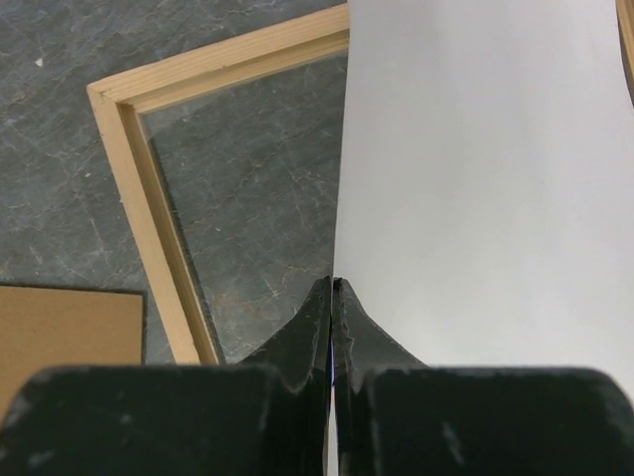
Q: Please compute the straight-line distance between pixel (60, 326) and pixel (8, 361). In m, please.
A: 0.041 metres
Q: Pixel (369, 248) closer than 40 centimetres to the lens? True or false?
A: True
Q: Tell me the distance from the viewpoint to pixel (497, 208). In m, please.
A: 0.263 metres
